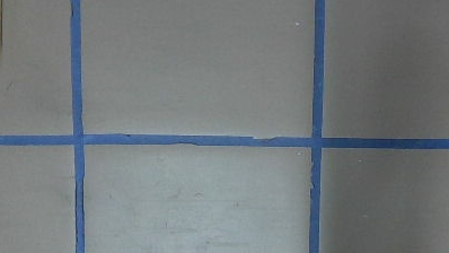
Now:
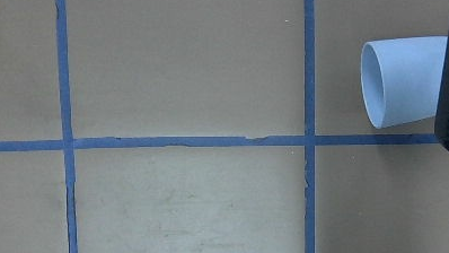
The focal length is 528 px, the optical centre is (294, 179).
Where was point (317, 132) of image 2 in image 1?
[324, 134]
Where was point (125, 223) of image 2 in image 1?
[132, 218]
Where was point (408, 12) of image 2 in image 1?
[418, 18]
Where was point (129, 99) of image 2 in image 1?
[139, 97]
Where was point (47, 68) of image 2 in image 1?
[61, 64]
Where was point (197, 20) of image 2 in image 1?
[209, 21]
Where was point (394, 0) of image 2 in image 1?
[404, 5]
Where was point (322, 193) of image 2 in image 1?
[327, 195]
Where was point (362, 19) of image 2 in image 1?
[372, 24]
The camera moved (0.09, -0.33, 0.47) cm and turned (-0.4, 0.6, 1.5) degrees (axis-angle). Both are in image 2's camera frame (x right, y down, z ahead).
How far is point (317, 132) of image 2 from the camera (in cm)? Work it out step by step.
Match in image 1: (324, 134)
Lens distortion: small
Without the rotation = (324, 134) rotated by (0.4, -0.6, -1.5) degrees = (317, 130)
Shift in y = 130 - 132 = -2 px, too small to triangulate
Depth by eye ≈ 51.8 cm
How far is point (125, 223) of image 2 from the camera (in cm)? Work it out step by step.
Match in image 1: (132, 218)
Lens distortion: small
Without the rotation = (132, 218) rotated by (0.4, -0.6, -1.5) degrees = (127, 219)
Shift in y = 219 - 223 = -4 px, too small to triangulate
Depth by eye ≈ 52.7 cm
